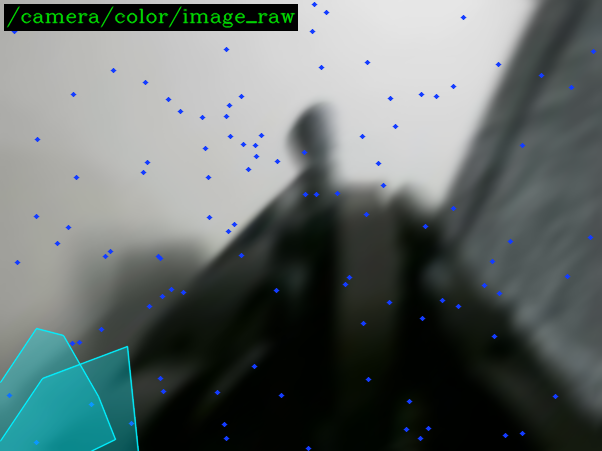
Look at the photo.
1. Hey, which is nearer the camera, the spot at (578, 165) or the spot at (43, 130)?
the spot at (43, 130)
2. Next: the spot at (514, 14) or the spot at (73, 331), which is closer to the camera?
the spot at (73, 331)
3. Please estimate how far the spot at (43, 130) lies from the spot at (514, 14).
around 0.099 metres
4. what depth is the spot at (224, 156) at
around 0.146 metres
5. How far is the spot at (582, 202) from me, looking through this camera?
around 0.164 metres
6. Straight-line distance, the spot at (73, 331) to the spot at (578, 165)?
around 0.114 metres
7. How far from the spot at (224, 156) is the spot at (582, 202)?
around 0.080 metres
